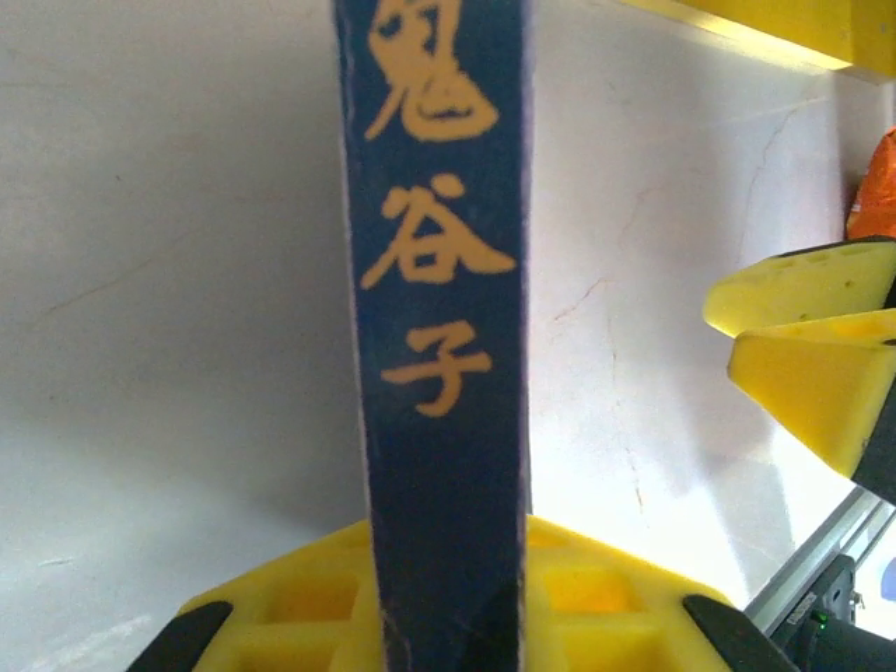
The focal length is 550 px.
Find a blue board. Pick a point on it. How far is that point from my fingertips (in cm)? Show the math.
Where the fingertips would meet: at (458, 540), depth ≈ 9.4 cm
Blue board: at (434, 69), depth ≈ 4.5 cm
Forward = object depth - fingertip depth = 4.5 - 9.4 = -4.9 cm
Right of the fingertips ≈ -0.3 cm
Down from the fingertips ≈ -5.7 cm
Total distance = √(forward² + right² + down²) = √((-4.9)² + (-0.3)² + (-5.7)²) = 7.5 cm
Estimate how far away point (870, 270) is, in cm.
18.6
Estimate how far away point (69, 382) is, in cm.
12.4
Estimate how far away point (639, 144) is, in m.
0.254
